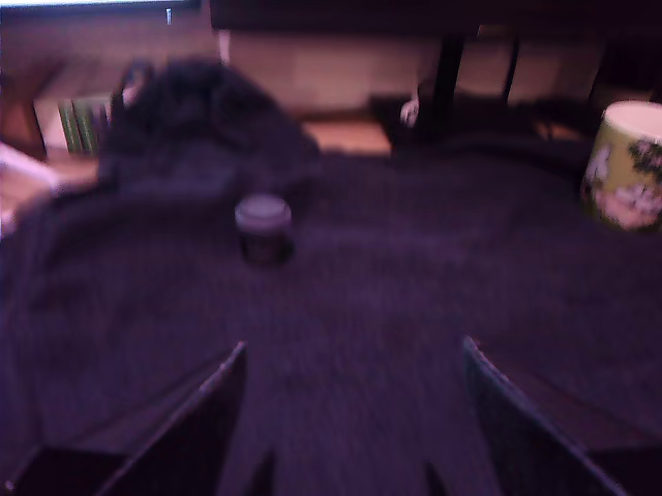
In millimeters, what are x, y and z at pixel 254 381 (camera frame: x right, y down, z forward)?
(-40, 66, 238)

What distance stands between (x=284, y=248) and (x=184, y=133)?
172 mm

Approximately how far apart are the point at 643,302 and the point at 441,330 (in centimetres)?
14.1

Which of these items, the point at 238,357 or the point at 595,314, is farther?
the point at 595,314

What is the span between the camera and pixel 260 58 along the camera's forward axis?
0.565 meters

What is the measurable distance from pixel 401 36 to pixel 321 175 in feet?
0.551

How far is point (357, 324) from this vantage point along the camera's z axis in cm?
27.6

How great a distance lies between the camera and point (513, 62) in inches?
24.27

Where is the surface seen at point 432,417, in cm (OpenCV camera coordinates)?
(4.8, 8.1, 22.8)

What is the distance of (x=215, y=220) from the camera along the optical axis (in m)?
0.327

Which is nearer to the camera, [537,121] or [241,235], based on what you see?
[241,235]

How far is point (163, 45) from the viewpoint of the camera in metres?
0.536

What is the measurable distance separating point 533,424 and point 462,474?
13.5cm

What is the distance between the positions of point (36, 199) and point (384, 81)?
0.443m

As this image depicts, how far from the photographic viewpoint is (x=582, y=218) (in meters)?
0.388

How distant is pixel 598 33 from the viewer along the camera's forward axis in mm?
470

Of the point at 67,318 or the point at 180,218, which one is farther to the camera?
the point at 180,218

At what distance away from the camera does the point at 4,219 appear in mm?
351

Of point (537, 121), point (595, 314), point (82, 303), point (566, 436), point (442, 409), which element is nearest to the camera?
point (566, 436)

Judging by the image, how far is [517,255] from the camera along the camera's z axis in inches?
13.28

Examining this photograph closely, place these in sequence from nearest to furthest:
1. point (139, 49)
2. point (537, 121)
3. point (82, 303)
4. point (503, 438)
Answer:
1. point (503, 438)
2. point (82, 303)
3. point (139, 49)
4. point (537, 121)

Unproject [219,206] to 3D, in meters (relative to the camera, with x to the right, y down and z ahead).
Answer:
(-0.081, -0.032, 0.330)
